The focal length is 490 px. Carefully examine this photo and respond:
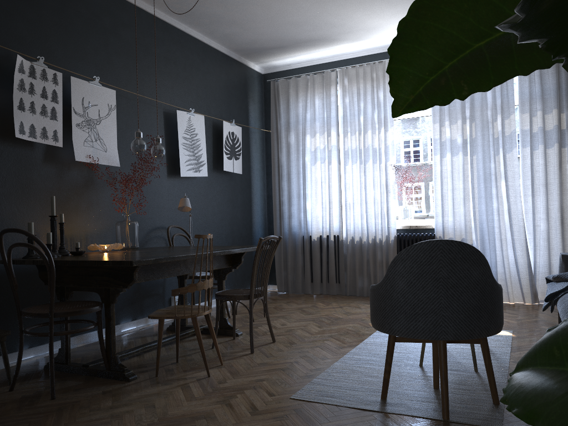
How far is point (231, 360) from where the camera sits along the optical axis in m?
3.27

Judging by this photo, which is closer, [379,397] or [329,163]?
[379,397]

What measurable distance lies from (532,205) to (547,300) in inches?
71.9

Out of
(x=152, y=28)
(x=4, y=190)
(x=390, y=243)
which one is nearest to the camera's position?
(x=4, y=190)

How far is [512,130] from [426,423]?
13.0 ft

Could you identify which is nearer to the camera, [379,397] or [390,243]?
[379,397]

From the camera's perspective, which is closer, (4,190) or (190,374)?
(190,374)

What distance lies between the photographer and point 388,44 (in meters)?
5.86

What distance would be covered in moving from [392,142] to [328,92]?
3.39ft

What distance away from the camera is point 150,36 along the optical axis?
468cm

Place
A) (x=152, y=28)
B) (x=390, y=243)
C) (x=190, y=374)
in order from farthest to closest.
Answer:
1. (x=390, y=243)
2. (x=152, y=28)
3. (x=190, y=374)

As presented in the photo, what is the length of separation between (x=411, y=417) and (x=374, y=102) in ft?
14.0

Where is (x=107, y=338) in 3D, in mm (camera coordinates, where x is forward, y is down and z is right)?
(2970, 708, -1067)

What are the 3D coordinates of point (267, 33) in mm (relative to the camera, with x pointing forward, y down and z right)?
(5411, -2061, -186)

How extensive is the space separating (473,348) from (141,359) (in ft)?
7.06

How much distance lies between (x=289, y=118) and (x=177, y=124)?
1901 mm

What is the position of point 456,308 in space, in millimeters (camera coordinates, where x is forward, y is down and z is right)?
(2192, 391, 768)

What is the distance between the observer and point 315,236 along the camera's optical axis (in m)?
6.17

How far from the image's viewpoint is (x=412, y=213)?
19.2 ft

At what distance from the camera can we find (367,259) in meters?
5.89

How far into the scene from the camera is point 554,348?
14.7 inches

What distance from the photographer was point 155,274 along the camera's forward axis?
3.17 metres

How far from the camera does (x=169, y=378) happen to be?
2933 mm
